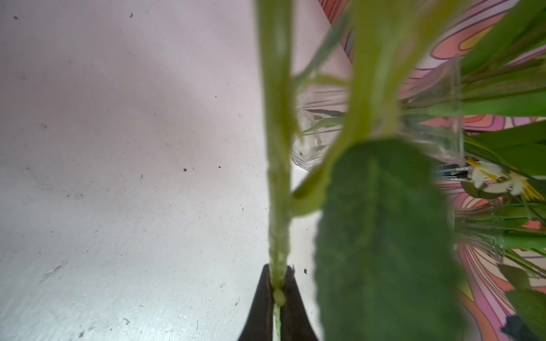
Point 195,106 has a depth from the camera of 18.5 centimetres.
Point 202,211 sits 18.7 centimetres from the camera.
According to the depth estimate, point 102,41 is 14.0 centimetres from the camera.
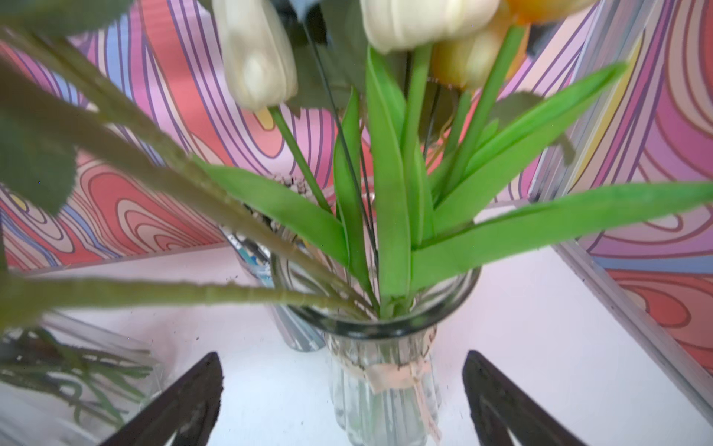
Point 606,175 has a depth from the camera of 35.3 centimetres.
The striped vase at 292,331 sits 28.0 centimetres from the camera.
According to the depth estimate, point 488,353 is 27.2 centimetres from the camera.
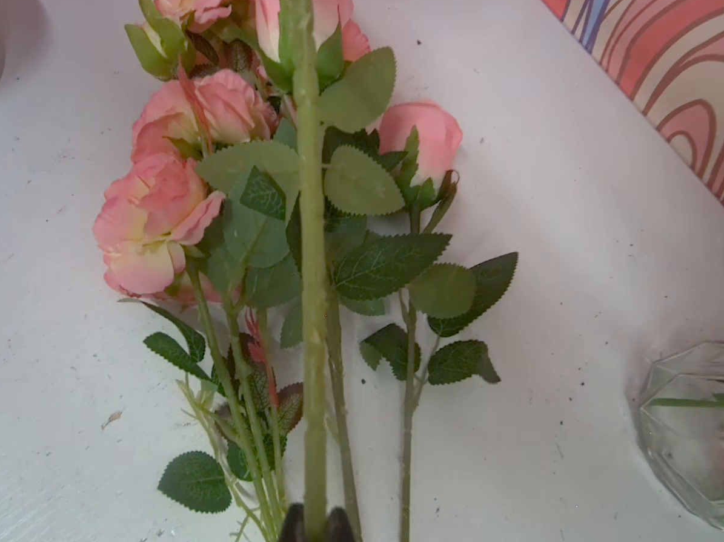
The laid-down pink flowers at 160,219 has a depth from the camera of 15.9 centimetres.
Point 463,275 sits 21.7 centimetres from the camera.
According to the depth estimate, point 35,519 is 15.9 centimetres from the camera.
